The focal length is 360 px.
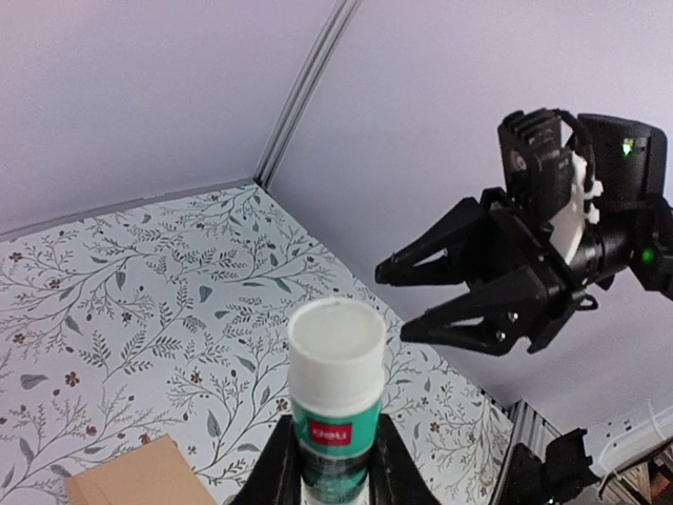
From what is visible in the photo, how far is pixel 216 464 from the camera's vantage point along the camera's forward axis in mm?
306

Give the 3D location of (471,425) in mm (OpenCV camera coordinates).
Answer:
(224, 288, 503)

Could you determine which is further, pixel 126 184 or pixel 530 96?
pixel 126 184

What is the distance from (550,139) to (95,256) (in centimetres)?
50.9

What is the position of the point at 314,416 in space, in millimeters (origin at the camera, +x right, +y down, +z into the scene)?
(-3, 32, 63)

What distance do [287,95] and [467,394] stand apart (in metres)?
0.662

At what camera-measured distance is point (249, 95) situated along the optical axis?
1.975 feet

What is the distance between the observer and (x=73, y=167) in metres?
0.409

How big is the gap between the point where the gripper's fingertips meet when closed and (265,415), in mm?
328

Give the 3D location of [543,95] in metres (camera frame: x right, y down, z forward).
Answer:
(0.329, -0.239, 0.463)

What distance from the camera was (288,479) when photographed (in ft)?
0.224

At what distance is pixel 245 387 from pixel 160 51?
454 mm

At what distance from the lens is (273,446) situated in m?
0.075

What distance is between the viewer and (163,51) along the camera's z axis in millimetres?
406

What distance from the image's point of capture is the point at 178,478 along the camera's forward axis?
0.903ft

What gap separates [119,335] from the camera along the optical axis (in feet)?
1.174

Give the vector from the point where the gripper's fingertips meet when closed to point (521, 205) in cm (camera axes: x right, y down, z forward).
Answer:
(10.1, -7.4, 8.1)

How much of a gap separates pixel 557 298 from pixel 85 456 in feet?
1.322

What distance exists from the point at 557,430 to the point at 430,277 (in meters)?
0.646

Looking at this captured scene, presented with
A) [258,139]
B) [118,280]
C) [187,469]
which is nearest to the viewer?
[187,469]

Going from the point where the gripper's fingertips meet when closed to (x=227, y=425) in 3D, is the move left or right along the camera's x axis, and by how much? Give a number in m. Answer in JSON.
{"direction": "left", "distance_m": 0.115}

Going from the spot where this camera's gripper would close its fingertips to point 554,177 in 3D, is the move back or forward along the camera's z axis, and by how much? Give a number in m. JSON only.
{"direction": "forward", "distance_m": 0.043}

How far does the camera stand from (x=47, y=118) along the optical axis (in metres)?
0.331

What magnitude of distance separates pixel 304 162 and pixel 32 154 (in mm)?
521

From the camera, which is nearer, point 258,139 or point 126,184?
point 126,184

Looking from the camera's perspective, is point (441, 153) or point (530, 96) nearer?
point (530, 96)

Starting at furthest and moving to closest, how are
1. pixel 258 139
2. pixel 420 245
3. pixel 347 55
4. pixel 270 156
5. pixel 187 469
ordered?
pixel 270 156, pixel 258 139, pixel 347 55, pixel 187 469, pixel 420 245
